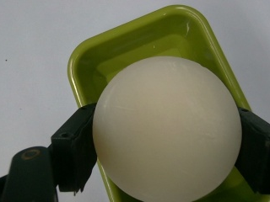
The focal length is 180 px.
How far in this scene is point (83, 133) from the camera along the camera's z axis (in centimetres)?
7.1

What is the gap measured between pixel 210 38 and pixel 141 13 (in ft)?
0.23

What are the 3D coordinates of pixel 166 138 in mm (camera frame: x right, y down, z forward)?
(12, 15, 72)

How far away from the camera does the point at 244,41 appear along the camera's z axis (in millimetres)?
138

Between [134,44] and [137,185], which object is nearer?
[137,185]

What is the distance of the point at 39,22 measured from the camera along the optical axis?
165 millimetres

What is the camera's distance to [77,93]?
0.11 meters

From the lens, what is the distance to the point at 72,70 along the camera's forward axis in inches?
4.48

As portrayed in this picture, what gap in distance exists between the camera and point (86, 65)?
121 mm

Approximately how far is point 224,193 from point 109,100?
0.09 m

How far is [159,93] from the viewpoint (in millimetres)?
72

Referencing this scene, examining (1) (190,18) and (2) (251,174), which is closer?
(2) (251,174)

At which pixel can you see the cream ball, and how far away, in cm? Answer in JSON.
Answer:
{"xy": [167, 129], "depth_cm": 7.2}

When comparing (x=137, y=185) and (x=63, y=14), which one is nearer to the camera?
(x=137, y=185)

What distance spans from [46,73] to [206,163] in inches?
5.56

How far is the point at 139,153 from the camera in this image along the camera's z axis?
0.07 meters

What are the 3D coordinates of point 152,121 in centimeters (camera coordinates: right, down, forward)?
(0.7, 0.8, 7.2)

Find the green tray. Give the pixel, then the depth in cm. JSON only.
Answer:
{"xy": [90, 63], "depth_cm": 12.4}

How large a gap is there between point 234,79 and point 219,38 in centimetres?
5.5
